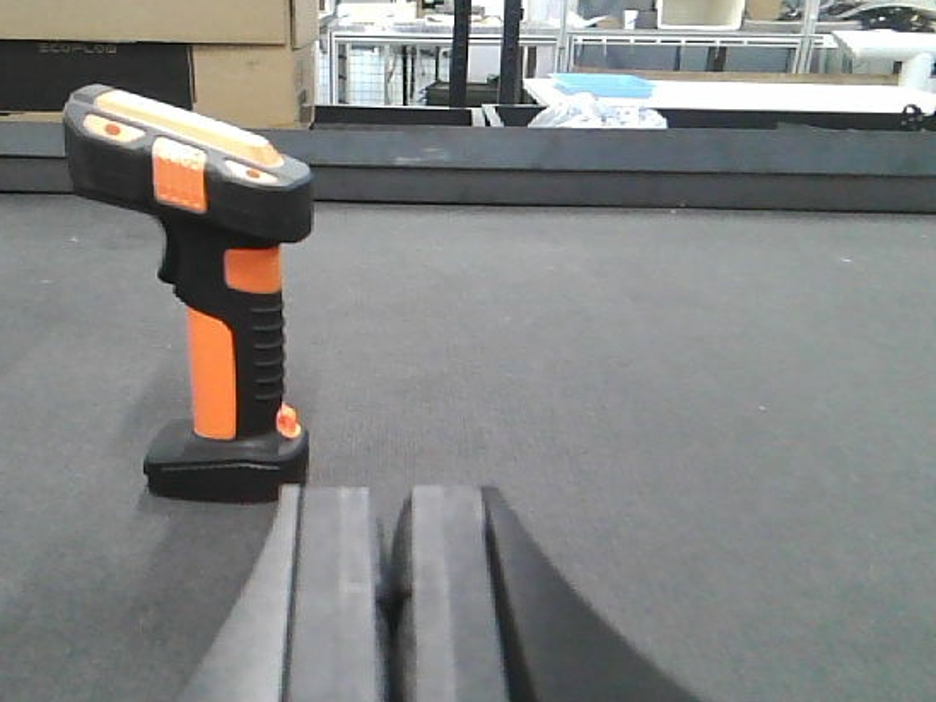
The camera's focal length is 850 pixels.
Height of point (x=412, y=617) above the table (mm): 176
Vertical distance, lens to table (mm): 238
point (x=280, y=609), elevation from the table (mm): 174
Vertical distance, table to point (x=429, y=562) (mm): 176
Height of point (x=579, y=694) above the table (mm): 180
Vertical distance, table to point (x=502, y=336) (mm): 0
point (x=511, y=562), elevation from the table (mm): 175
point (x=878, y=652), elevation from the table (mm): 0
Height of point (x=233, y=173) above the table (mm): 158
